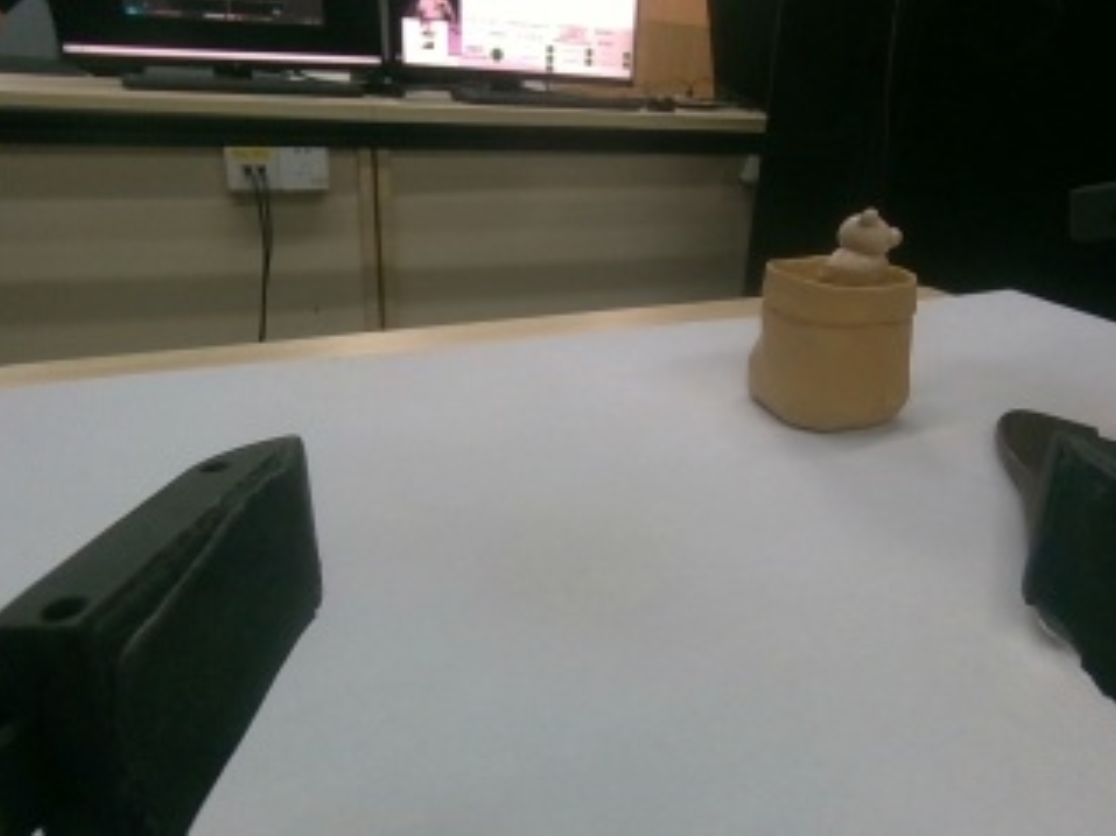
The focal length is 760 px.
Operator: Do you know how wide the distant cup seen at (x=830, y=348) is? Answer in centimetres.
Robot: 7.4 centimetres
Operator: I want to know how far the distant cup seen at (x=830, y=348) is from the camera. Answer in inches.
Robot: 14.6 inches
